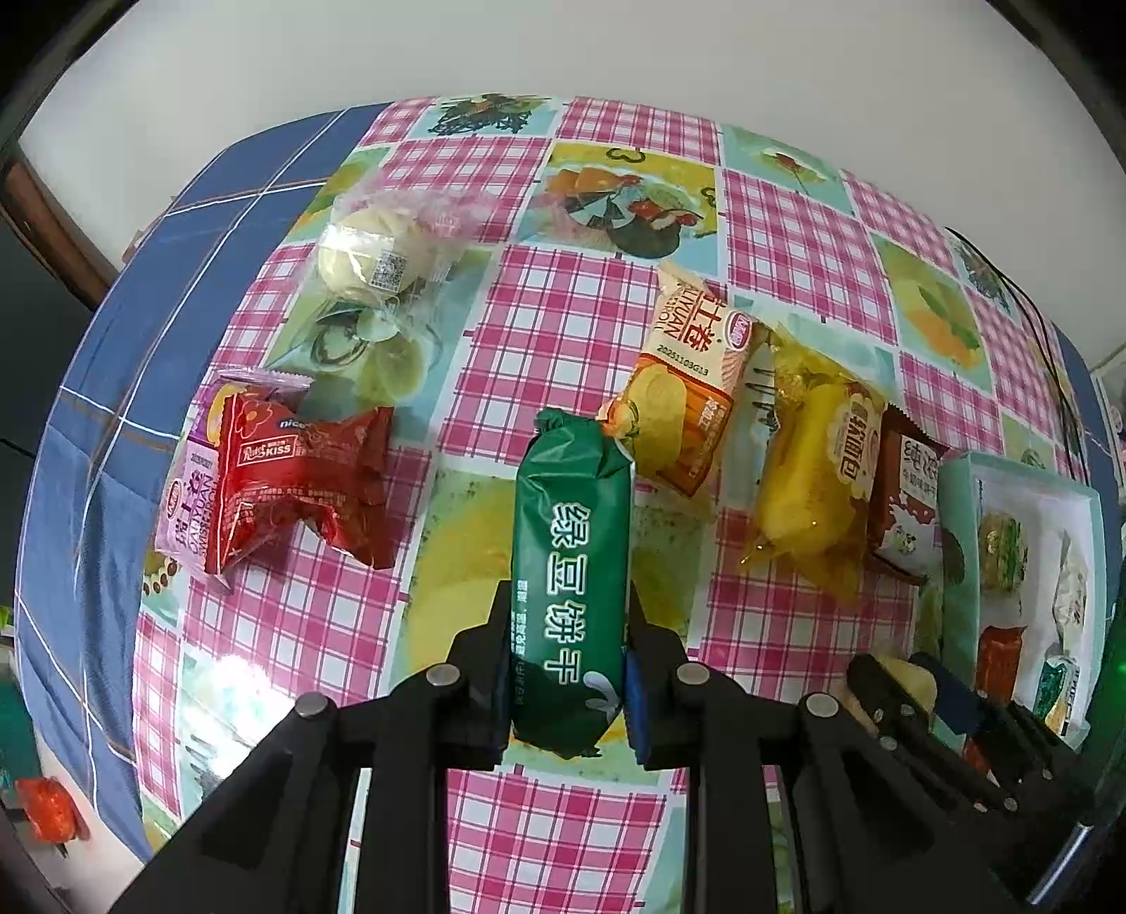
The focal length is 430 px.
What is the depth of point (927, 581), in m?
0.16
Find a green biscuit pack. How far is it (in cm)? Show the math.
Location: (571, 591)
Opposite edges: (510, 581), (628, 586)
Apparent span = √((628 - 510)² + (586 - 581)²) = 118 px
Physical span ≈ 2.4 cm
Distance = focal length × physical span / apparent span = 430 × 2.4 / 118 = 8.7 cm
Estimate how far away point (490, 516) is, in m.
0.17
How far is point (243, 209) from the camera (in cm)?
23.7
